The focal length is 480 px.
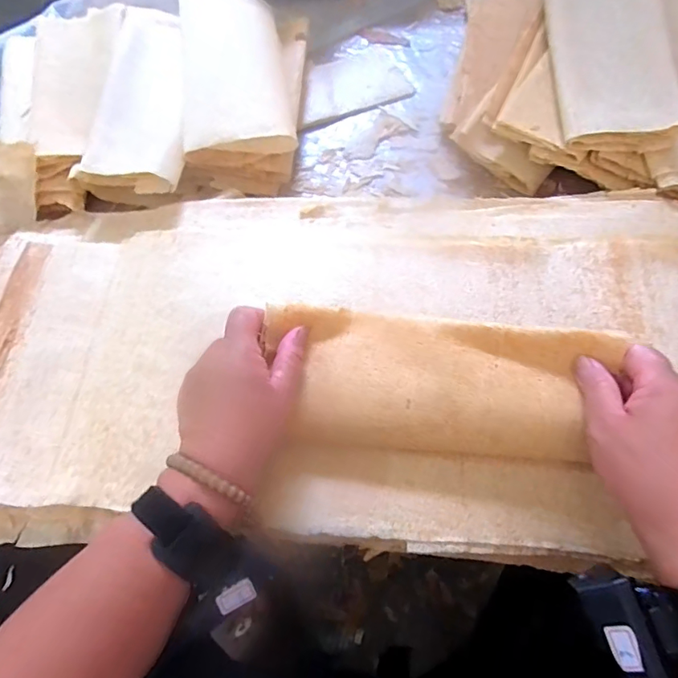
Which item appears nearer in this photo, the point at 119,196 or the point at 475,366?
the point at 475,366

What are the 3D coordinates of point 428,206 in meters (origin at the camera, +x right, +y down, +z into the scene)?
(0.089, -0.131, 0.479)

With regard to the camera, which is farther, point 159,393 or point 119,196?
point 119,196

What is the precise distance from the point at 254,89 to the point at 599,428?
487mm

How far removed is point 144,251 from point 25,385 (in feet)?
0.543

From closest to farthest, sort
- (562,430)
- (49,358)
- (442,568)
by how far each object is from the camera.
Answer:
1. (562,430)
2. (49,358)
3. (442,568)

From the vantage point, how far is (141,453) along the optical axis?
15.38 inches

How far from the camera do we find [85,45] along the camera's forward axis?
0.599 m

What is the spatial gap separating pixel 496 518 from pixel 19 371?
0.435m

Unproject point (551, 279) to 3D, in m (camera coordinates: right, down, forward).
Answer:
(0.191, -0.053, 0.432)

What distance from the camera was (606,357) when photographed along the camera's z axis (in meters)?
0.337

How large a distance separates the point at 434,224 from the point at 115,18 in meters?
0.495

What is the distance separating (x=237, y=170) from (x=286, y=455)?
12.98 inches

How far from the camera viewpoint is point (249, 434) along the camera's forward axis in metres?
0.336

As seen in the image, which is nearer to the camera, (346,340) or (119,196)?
(346,340)

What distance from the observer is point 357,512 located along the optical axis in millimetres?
352

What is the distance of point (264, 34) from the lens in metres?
0.589

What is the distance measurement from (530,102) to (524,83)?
0.100ft

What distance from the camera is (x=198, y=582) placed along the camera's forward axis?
1.016ft

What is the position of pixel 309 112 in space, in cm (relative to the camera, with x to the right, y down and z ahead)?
(-3.6, -28.3, 61.2)

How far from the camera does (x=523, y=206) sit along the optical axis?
47.4 centimetres

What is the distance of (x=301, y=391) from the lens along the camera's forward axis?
14.49 inches

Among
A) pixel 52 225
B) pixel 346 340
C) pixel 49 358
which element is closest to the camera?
pixel 346 340
